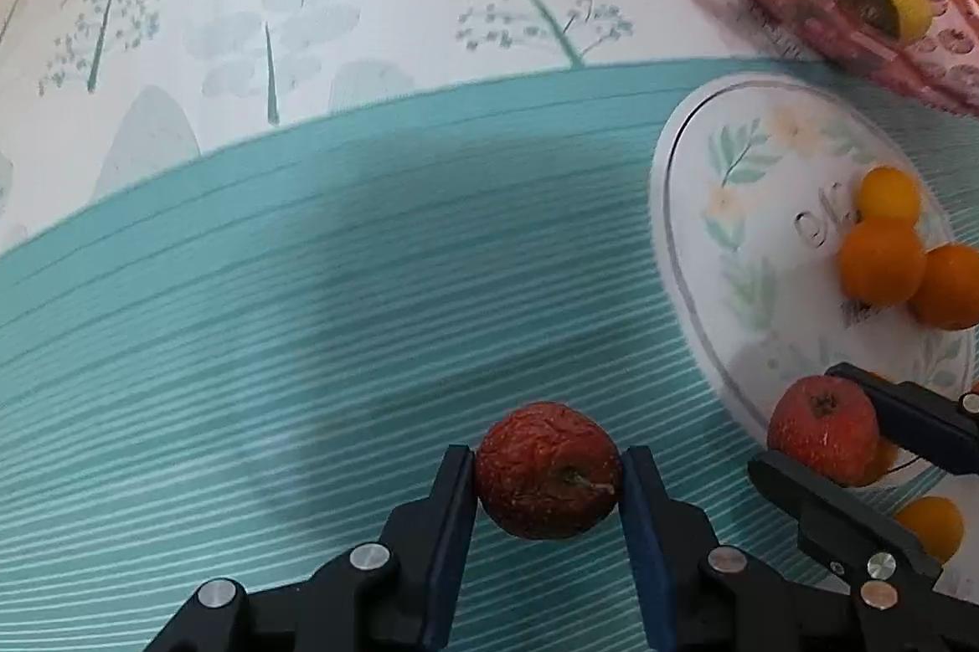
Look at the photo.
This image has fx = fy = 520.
Is the wrinkled dark-red fruit at (x=549, y=469) too wide to be grasped by fingers that can open only to 1.6 centimetres?
A) Yes
B) No
A
Getting the wrinkled dark-red fruit at (x=549, y=469) to the red apple at (x=824, y=420) means moving it which way on screen, right or left?
A) right
B) left
A
